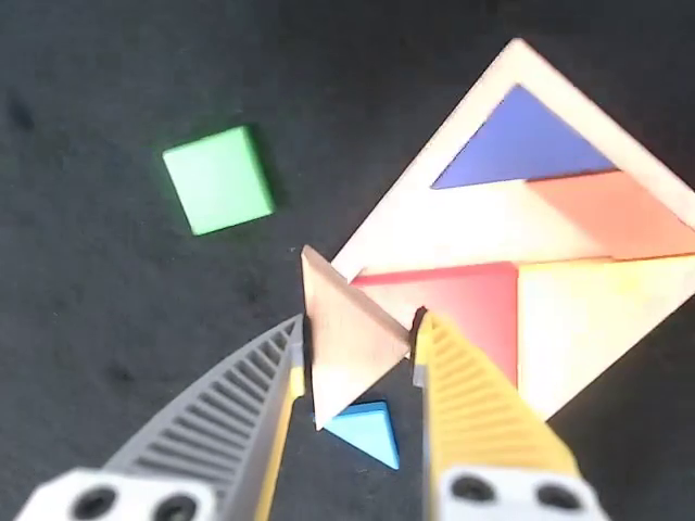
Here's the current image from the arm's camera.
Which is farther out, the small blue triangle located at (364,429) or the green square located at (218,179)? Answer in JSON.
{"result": "small blue triangle"}
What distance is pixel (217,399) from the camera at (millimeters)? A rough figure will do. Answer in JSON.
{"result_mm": 95}
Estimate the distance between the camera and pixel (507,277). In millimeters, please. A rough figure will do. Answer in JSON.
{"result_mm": 200}
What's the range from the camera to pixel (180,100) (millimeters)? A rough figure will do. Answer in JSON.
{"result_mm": 194}
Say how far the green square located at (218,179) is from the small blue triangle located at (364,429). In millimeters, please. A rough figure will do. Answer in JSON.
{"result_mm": 130}
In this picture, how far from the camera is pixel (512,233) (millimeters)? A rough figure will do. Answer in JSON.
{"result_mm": 198}
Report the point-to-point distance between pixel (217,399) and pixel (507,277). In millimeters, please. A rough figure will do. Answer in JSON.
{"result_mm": 141}
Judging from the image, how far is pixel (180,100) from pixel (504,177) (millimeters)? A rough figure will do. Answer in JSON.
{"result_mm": 129}
